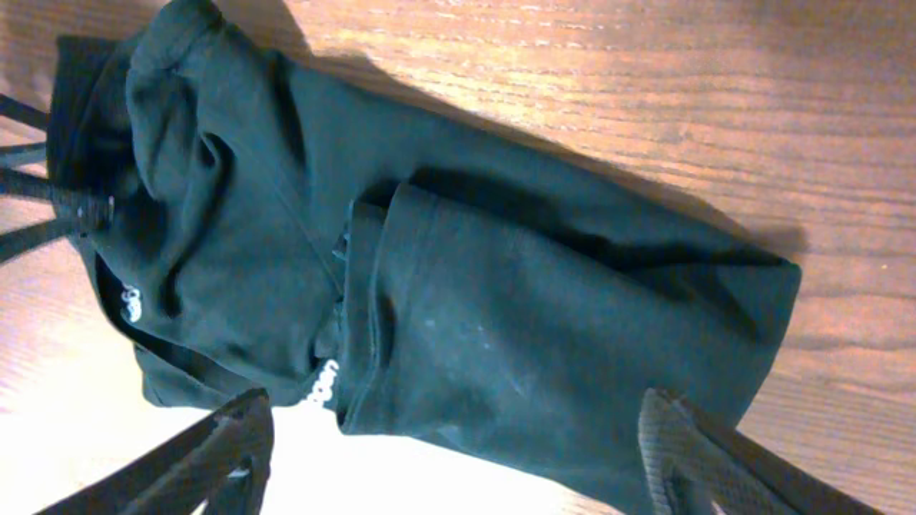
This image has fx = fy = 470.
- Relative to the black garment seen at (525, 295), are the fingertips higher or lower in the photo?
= lower
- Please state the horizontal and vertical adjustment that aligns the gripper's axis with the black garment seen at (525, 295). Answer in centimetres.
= 3.1 to the right, 2.9 down
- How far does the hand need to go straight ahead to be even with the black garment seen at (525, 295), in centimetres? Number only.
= 10.6
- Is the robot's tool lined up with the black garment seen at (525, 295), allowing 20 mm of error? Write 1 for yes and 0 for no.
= 0
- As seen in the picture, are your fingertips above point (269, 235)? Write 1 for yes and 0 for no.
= 0
